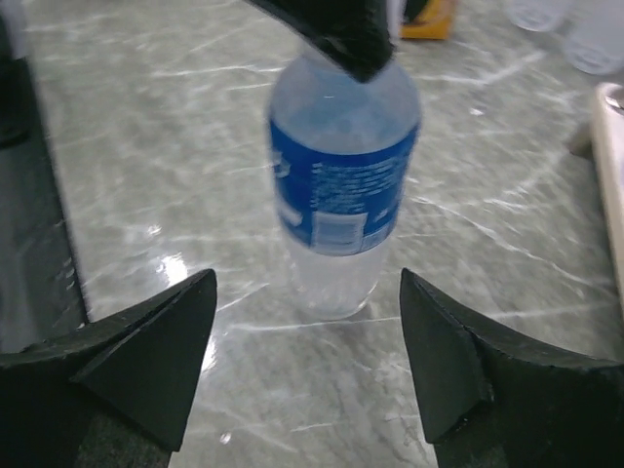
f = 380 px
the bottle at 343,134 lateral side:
right
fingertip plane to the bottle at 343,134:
0.030 m
